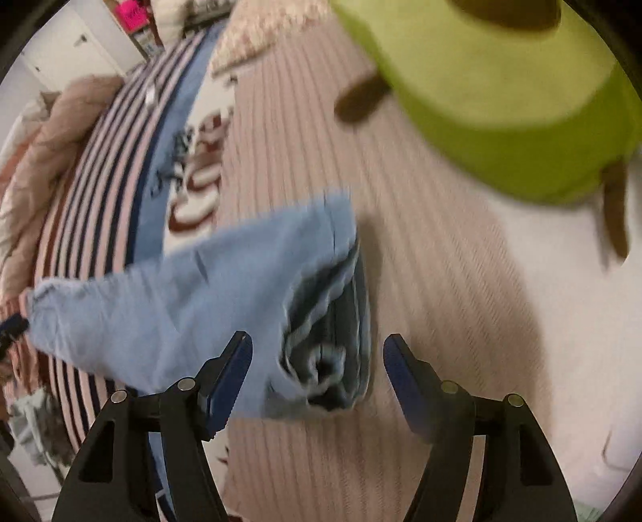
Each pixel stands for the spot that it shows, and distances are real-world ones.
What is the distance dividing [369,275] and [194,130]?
0.388 meters

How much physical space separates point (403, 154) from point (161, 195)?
343 millimetres

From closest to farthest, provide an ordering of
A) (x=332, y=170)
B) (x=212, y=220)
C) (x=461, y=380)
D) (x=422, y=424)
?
(x=422, y=424) < (x=461, y=380) < (x=332, y=170) < (x=212, y=220)

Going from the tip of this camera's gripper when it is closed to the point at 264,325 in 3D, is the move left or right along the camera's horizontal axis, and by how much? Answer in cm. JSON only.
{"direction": "left", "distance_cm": 3.6}

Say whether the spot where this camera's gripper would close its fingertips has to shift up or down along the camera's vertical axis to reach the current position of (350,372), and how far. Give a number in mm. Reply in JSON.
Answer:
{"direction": "down", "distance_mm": 23}

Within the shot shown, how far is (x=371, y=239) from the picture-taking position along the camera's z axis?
166mm

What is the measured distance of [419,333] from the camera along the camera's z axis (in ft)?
0.472

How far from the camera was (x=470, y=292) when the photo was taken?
13.8 centimetres

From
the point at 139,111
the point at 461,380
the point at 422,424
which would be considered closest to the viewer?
the point at 422,424

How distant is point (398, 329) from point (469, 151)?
13.5 cm

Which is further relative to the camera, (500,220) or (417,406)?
(500,220)

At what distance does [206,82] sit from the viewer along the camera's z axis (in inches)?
14.75

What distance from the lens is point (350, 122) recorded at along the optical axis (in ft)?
0.618

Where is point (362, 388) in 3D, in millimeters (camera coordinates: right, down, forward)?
(29, 71, 141)

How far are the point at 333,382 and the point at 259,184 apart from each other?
169 millimetres

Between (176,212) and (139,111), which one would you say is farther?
(139,111)

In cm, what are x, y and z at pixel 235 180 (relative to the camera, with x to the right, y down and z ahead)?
(-7.9, -9.3, 22.5)

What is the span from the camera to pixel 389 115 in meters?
0.183

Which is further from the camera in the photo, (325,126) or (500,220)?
(325,126)

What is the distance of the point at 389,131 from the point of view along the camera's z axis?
0.593 feet

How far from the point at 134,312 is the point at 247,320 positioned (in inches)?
7.91

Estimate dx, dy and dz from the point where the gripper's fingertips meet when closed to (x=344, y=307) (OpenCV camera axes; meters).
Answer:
(0.017, -0.016, 0.023)

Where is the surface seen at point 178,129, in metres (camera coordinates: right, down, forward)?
(-0.252, -0.266, 0.349)

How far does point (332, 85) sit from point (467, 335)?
0.246 m

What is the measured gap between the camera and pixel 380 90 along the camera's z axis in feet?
0.594

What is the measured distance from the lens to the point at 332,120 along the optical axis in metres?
0.192

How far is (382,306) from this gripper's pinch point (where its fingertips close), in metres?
0.052
